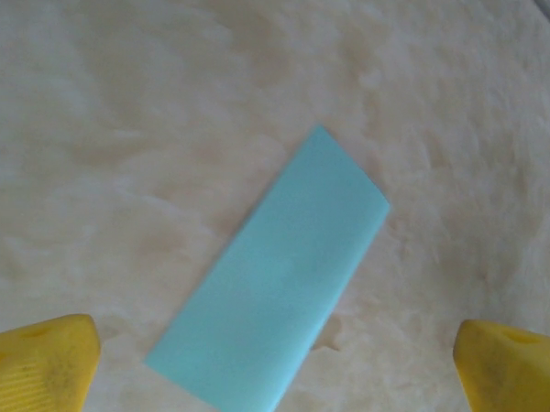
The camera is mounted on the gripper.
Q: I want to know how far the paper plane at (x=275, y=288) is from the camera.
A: It's roughly 24.7 cm from the lens.
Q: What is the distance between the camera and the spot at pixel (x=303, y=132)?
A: The depth is 25.9 cm.
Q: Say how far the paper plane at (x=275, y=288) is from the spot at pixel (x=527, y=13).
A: Just about 45.6 cm.
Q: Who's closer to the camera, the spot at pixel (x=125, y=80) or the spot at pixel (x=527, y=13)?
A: The closer one is the spot at pixel (x=125, y=80).
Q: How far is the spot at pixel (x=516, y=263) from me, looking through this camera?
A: Looks like 41.9 cm.
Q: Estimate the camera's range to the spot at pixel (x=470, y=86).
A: Its depth is about 36.8 cm.
